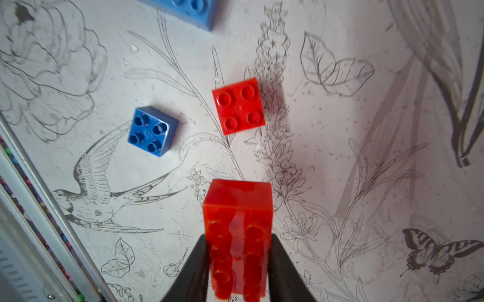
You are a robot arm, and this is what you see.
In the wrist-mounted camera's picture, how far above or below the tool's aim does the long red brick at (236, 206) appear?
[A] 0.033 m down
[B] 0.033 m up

[B]

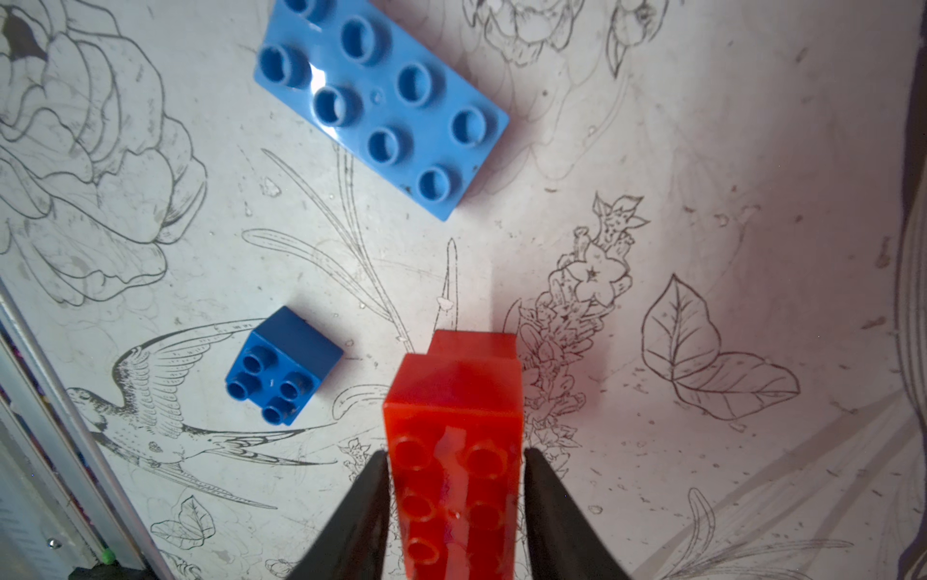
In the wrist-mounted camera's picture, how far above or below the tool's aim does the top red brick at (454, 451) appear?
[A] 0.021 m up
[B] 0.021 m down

[A]

